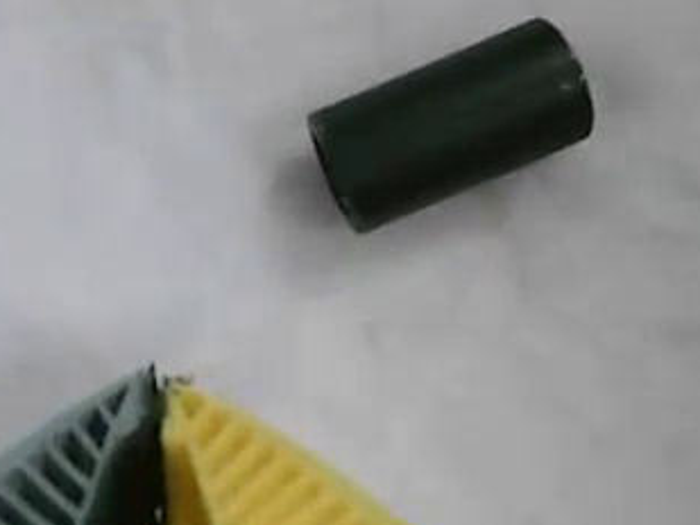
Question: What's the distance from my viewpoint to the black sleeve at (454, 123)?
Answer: 0.135 m

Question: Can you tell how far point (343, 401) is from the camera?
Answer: 0.143 m

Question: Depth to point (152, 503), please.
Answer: 0.115 m

